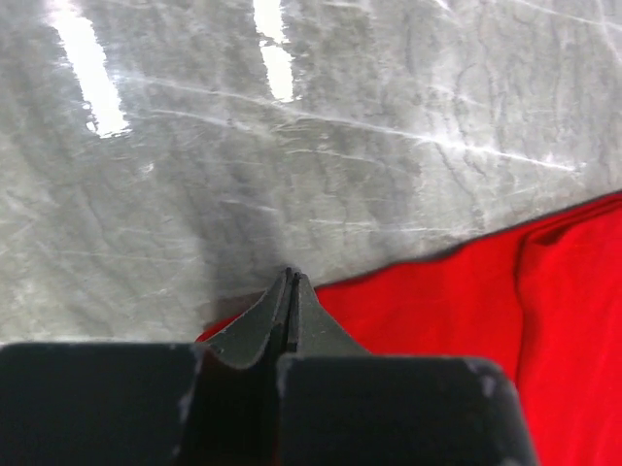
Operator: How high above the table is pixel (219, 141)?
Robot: 0.000m
